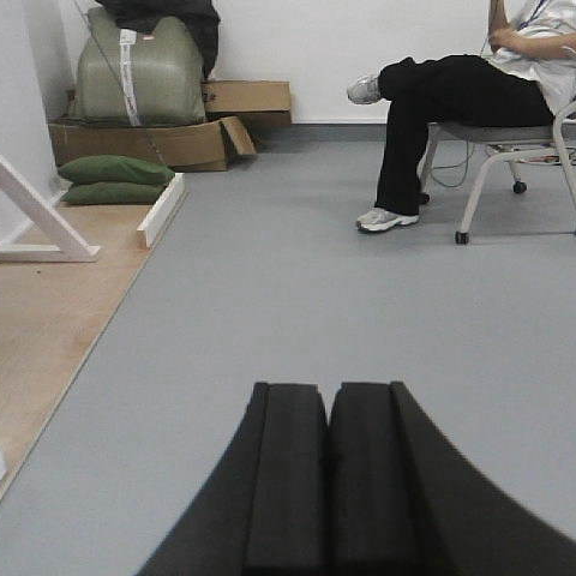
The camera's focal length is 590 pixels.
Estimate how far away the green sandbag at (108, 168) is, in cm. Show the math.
Actual size: about 47.3 cm
Opposite edges: (59, 168), (172, 170)
Size in the image = sqrt((172 - 59)^2 + (170 - 168)^2) = 113 px
Distance = focal length * actual size / size in the image = 590 * 47.3 / 113 = 247.0 cm
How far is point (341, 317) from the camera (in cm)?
184.2
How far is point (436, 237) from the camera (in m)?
2.369
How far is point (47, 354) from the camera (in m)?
1.653
